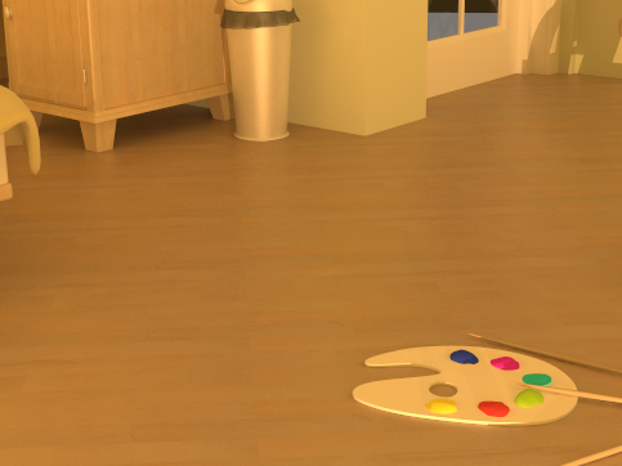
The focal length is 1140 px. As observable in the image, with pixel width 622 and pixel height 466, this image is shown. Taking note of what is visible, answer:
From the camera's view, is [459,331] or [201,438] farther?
[459,331]

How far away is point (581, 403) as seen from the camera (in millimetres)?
1897

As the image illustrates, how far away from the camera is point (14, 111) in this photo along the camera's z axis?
231 centimetres

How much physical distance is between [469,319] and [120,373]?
685 millimetres

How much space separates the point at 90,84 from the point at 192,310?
140cm

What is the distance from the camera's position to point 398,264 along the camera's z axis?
2539 millimetres

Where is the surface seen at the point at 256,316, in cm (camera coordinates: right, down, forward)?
(-11, 16, 226)

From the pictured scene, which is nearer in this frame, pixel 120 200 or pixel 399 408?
pixel 399 408

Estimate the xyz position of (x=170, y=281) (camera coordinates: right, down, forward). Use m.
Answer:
(-0.30, 0.10, 2.45)

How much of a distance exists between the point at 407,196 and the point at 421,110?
944 mm

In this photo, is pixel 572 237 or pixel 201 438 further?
pixel 572 237

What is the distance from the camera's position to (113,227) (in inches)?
111

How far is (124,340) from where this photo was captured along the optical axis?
2151 millimetres

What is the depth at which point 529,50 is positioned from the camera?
4689 millimetres

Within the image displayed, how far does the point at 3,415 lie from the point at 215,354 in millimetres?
405

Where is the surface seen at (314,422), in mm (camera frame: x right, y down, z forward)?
(6, 303, 1836)

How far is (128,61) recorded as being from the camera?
3579mm

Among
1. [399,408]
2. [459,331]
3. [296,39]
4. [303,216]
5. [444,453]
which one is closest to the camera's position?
[444,453]

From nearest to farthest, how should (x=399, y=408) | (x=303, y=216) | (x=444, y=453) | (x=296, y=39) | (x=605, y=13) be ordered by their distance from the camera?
(x=444, y=453) < (x=399, y=408) < (x=303, y=216) < (x=296, y=39) < (x=605, y=13)

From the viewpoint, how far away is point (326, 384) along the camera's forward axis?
197 cm

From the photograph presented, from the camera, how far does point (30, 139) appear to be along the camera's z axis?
92.4 inches

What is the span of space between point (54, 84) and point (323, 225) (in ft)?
4.08

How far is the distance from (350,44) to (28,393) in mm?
2012
